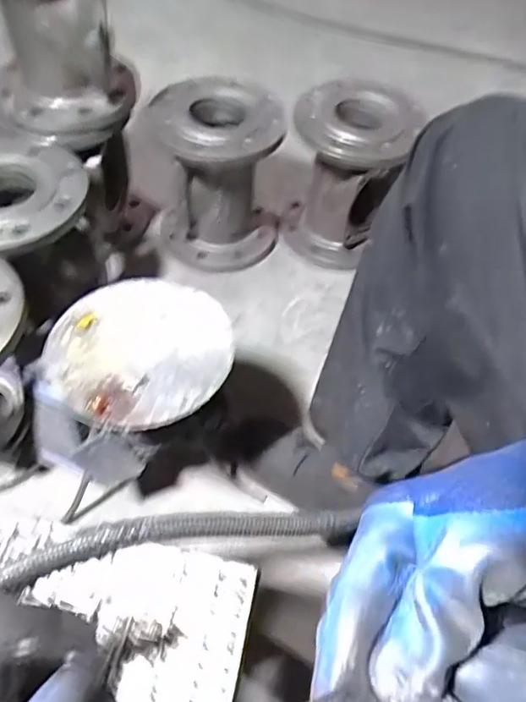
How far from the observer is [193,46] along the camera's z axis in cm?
134.0

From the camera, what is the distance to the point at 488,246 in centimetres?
38.7

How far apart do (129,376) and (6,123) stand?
1.465 feet

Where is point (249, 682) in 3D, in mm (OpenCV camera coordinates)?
(-14, 338, 568)

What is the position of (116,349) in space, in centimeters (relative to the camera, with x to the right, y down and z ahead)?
(-13.4, -0.1, 50.8)

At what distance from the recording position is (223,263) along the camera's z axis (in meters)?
0.909

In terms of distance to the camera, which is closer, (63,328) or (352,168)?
(63,328)

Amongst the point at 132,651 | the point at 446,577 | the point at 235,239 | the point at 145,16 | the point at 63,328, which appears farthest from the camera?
the point at 145,16

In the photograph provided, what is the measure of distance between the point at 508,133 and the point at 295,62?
1.092m

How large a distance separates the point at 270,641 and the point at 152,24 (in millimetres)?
1307

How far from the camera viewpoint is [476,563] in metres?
0.191

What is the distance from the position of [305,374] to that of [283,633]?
352 mm

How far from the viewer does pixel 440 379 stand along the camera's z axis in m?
0.452

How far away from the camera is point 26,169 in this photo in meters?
0.666

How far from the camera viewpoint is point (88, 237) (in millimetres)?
722

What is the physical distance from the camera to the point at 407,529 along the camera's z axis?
0.714ft

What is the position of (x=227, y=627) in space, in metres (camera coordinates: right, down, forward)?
(-0.027, 0.206, 0.414)

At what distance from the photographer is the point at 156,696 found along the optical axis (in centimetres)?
38.9

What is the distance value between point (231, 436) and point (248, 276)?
13.21 inches

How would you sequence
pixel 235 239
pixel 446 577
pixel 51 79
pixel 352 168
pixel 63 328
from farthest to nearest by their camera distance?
1. pixel 235 239
2. pixel 352 168
3. pixel 51 79
4. pixel 63 328
5. pixel 446 577

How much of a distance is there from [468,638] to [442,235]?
0.915 feet

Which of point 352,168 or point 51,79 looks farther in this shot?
point 352,168

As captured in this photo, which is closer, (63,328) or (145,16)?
(63,328)
